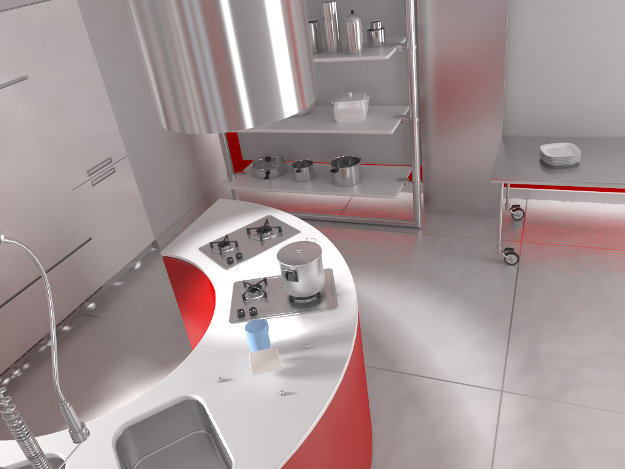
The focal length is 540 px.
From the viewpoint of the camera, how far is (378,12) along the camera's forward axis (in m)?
3.94

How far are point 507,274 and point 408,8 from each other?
74.3 inches

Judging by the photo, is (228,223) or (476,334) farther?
(476,334)

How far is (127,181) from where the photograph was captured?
4236mm

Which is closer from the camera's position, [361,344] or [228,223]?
[361,344]

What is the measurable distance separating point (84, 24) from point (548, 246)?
362 cm

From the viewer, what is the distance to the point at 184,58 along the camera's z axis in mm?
1795

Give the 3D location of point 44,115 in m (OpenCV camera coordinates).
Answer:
(-1.73, -0.77, 3.49)

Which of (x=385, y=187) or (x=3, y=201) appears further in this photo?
(x=385, y=187)

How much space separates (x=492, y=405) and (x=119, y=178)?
10.1ft

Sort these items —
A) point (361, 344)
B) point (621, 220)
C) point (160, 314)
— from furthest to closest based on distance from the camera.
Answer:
1. point (621, 220)
2. point (160, 314)
3. point (361, 344)

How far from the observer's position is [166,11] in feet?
5.67

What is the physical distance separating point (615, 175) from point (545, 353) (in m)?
1.18

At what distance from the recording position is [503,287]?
3574 mm

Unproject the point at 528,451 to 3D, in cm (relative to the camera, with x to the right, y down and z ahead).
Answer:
(101, 101, 252)

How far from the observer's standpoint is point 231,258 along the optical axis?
2609 mm

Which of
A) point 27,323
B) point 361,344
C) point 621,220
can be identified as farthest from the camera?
point 621,220

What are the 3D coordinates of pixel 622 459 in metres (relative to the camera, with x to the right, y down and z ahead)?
(1.39, 1.01, 2.43)

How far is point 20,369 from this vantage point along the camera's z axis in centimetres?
351

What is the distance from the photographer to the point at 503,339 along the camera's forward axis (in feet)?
10.4

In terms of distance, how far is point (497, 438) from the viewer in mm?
2601

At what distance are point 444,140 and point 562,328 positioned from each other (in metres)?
1.68

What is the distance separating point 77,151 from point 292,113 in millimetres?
2380
